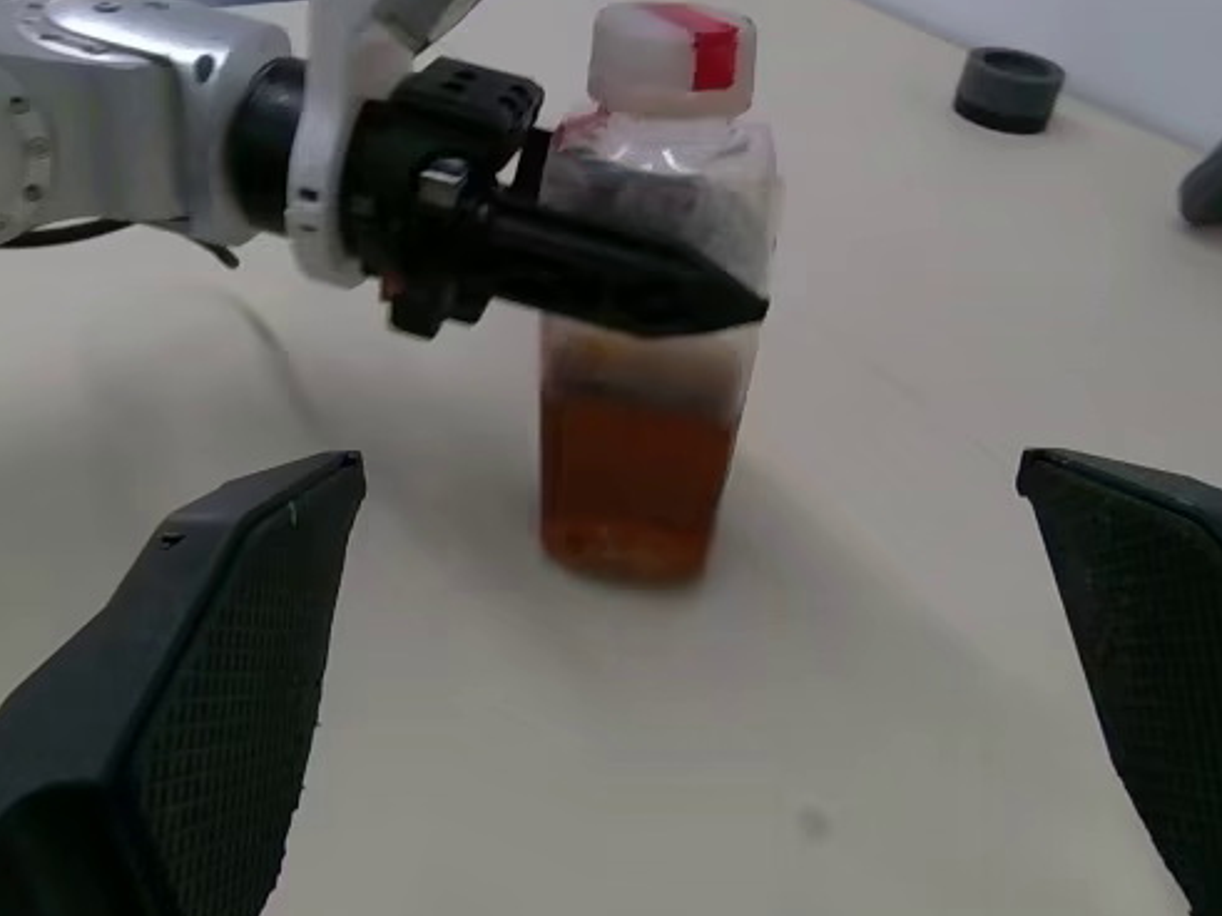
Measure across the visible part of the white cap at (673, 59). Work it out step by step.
True size ≈ 3.9 cm
Edges: (593, 59), (755, 59)
Size in pixels = 755 - 593 = 162 px
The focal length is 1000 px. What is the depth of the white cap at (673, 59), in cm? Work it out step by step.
Distance from the camera = focal length · true size / size in pixels = 1000 · 3.9 / 162 = 24.1 cm
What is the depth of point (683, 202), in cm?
23.2
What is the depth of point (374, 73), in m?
0.248
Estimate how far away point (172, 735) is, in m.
0.063
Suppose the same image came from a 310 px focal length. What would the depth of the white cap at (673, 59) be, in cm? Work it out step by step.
Distance from the camera = focal length · true size / size in pixels = 310 · 3.9 / 162 = 7.5 cm
